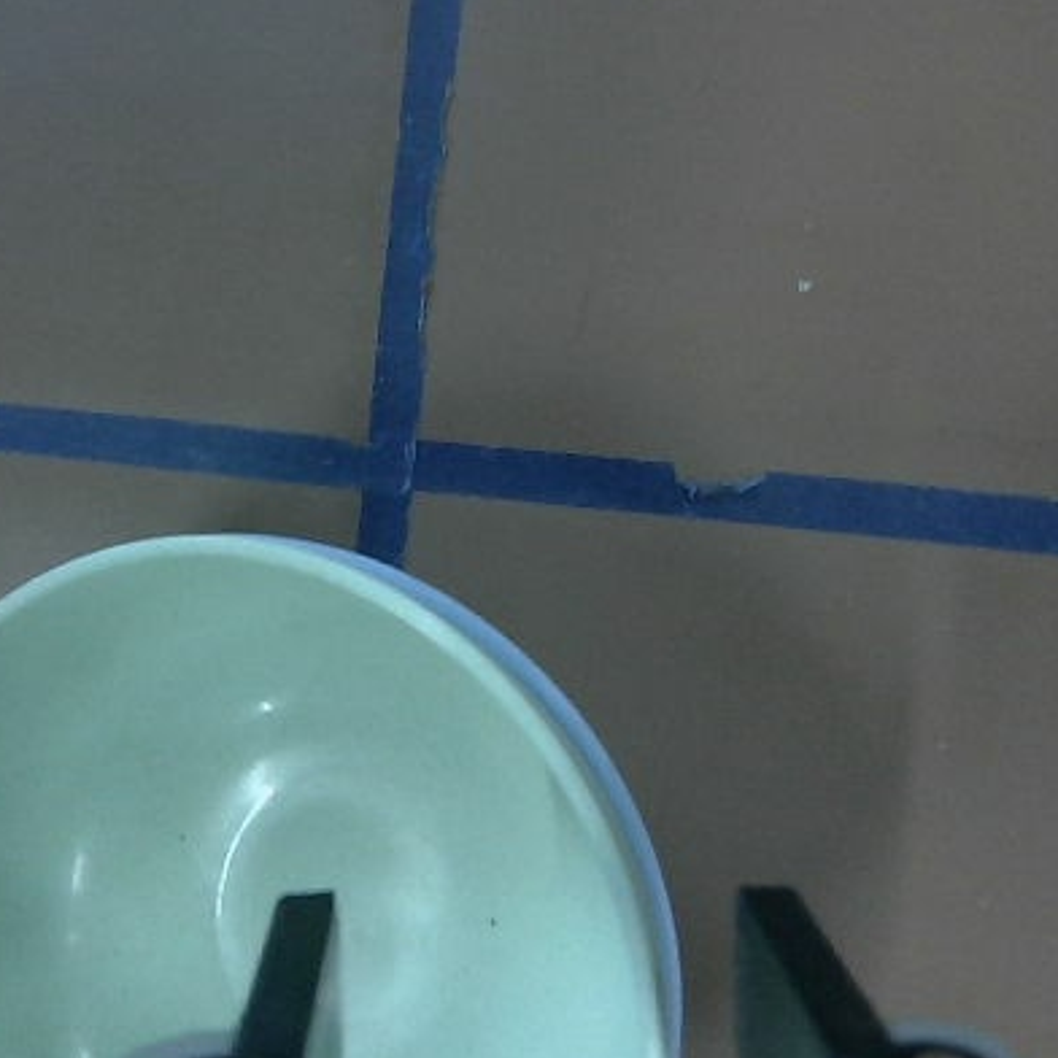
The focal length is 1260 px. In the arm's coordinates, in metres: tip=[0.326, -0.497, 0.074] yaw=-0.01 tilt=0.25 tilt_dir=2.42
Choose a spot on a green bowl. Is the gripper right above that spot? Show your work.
Green bowl: at (187, 730)
Where the gripper would land: (570, 873)
Gap right in the picture ≈ -0.072 m
Gap up in the picture ≈ 0.021 m
Picture right, in the arm's axes = (cos(yaw), sin(yaw)) = (cos(-0.01), sin(-0.01)) = (1.000, -0.010)
Picture up, in the arm's axes = (-sin(yaw), cos(yaw)) = (0.010, 1.000)
Move = gap right × picture right + gap up × picture up = -0.072 × (1.000, -0.010) + 0.021 × (0.010, 1.000) = (-0.072, 0.022) m
New position = tip + move = (0.326, -0.497) + (-0.072, 0.022) = (0.254, -0.475) m
Length of the move = √((-0.072)² + 0.022²) = 0.075 m
Lined up (within 0.02 m)? 0.075 ≥ 0.02, so no
